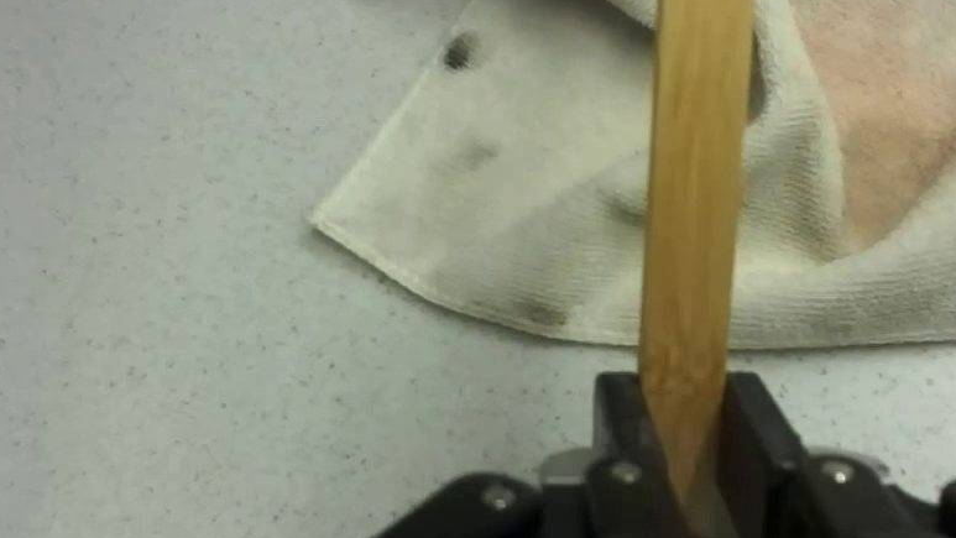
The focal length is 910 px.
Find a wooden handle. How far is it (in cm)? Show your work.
Position in the image: (704, 233)
Opposite edges: (650, 182), (740, 189)
Size in the image = √((740 − 650)² + (189 − 182)²) = 90 px
Actual size ≈ 1.6 cm
Depth = focal length × actual size ÷ size in the image = 910 × 1.6 ÷ 90 = 16.2 cm
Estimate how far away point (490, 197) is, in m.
0.31
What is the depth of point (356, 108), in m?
0.33
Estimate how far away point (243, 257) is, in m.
0.33
